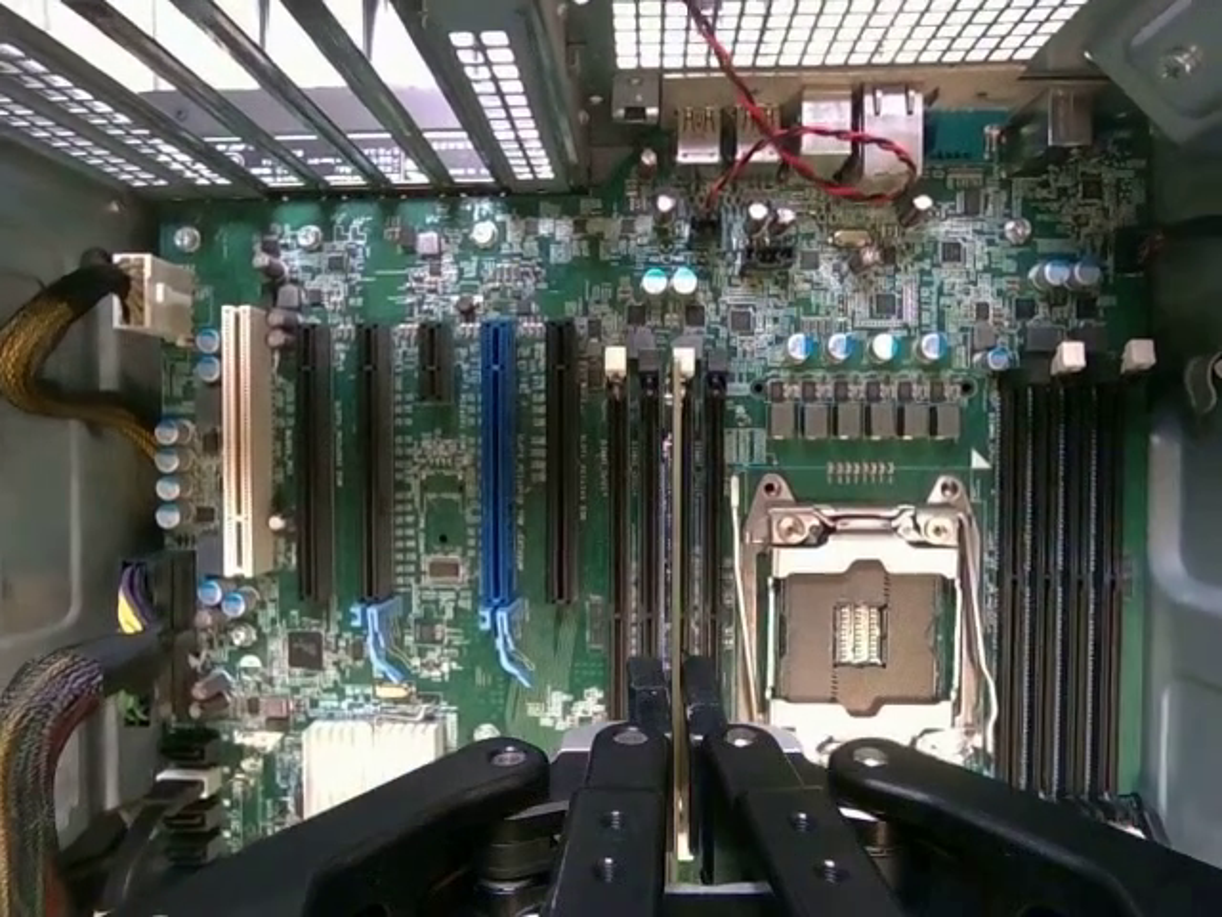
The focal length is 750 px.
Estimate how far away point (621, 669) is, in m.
0.243
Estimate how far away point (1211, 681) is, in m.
0.213
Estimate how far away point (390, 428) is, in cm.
24.5
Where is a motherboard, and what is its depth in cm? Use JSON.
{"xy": [499, 447], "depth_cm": 23.8}
